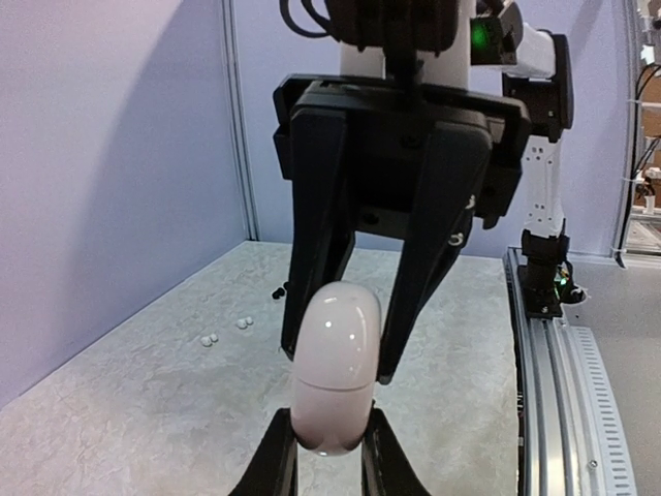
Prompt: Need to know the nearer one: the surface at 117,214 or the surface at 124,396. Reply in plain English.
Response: Comparing the surface at 117,214 with the surface at 124,396, the nearer to the camera is the surface at 124,396.

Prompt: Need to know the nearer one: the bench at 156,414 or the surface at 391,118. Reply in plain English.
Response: Comparing the bench at 156,414 with the surface at 391,118, the nearer to the camera is the surface at 391,118.

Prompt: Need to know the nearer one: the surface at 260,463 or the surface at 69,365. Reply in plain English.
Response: Comparing the surface at 260,463 with the surface at 69,365, the nearer to the camera is the surface at 260,463.

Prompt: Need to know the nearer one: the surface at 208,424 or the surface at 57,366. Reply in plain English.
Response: Comparing the surface at 208,424 with the surface at 57,366, the nearer to the camera is the surface at 208,424.

